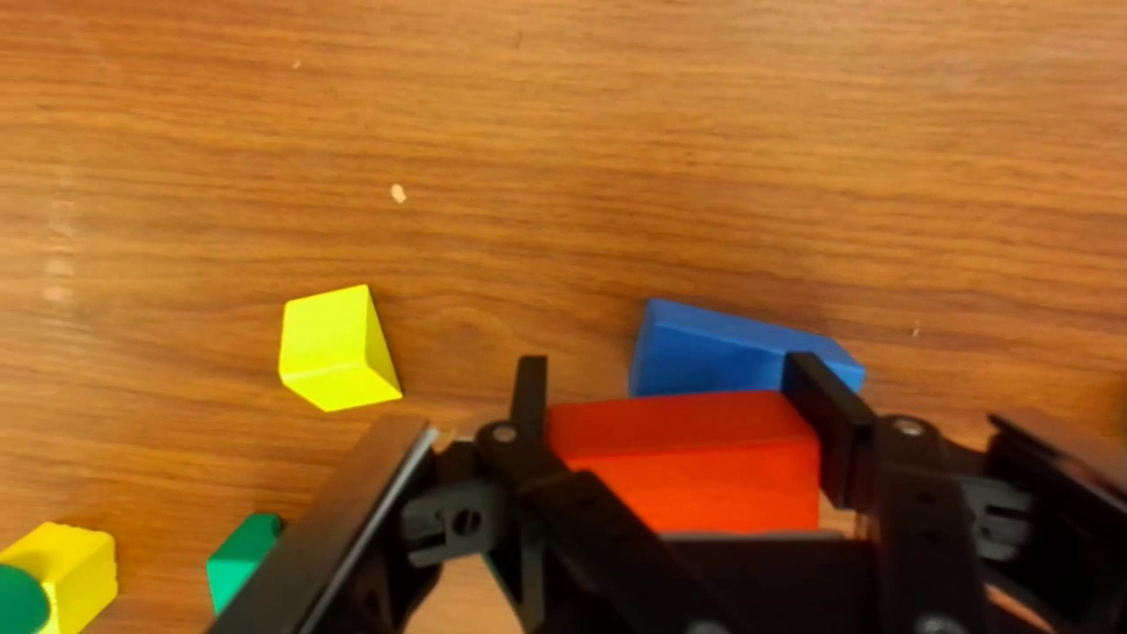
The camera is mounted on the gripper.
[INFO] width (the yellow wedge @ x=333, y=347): 33 mm
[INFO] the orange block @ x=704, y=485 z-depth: 147 mm
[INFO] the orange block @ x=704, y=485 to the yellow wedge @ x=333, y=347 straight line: 122 mm
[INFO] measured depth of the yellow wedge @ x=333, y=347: 203 mm
